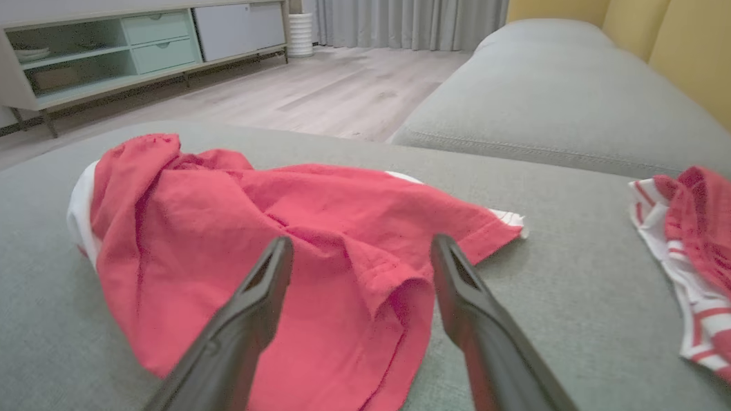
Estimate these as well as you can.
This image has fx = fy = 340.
How far does the spot at pixel (278, 59) lie from the point of view of this shot?
About 3.199 metres
Based on this photo, what's the distance between the spot at pixel (164, 79) and the spot at pixel (452, 128)?
About 2.478 metres
Which is closer: the spot at pixel (327, 70), the spot at pixel (351, 218)?
The spot at pixel (351, 218)
Could you tell me how far apart the spot at pixel (113, 169) and the spot at pixel (278, 59) really are?
About 3.328 metres
